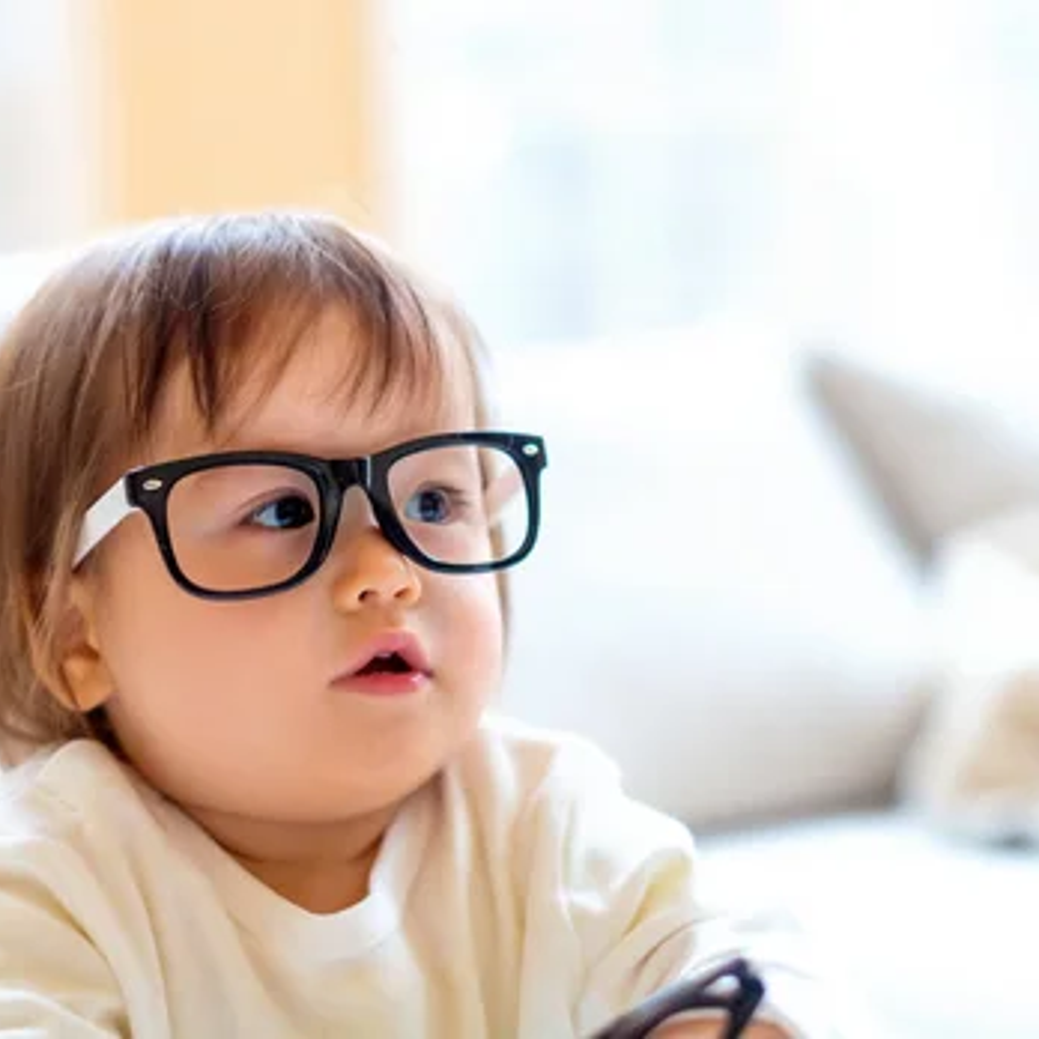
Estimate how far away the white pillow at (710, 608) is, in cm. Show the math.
Endpoints: (701, 330), (701, 826)
Physical size ~ 21.5 cm
Apparent size = 826 - 330 = 496 px
Focal length ~ 3810 px
Distance from the camera = focal length * physical size / apparent size = 3810 * 21.5 / 496 = 165.2 cm
